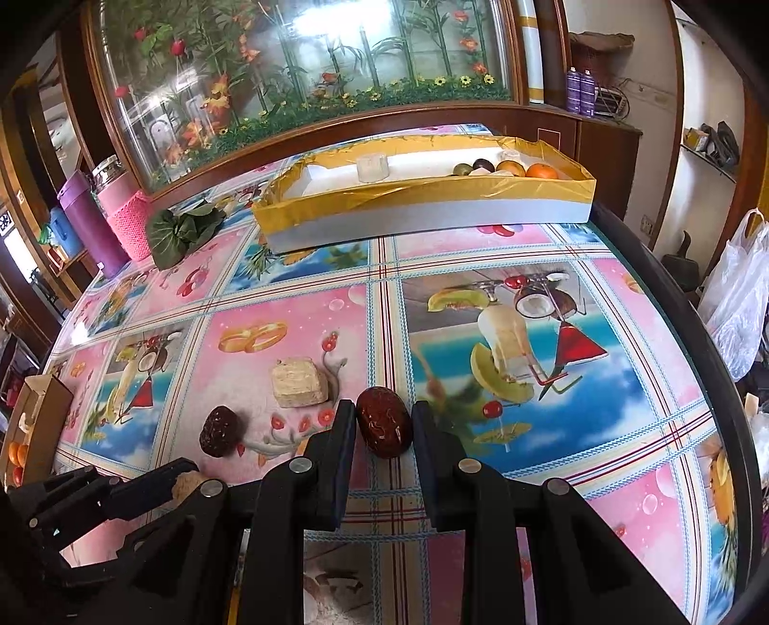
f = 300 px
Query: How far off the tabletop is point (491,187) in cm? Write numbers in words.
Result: Four centimetres
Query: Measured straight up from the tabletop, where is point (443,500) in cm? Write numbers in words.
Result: Four centimetres
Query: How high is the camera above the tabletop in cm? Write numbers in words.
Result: Twelve centimetres
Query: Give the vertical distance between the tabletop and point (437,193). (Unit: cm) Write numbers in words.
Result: Three centimetres
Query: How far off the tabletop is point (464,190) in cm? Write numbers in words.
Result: Three centimetres
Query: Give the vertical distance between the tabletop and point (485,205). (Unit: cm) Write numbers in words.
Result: Two centimetres
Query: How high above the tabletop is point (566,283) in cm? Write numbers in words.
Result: Zero centimetres
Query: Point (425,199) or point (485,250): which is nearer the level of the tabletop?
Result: Point (485,250)
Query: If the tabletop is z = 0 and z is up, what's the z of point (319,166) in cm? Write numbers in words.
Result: Two centimetres
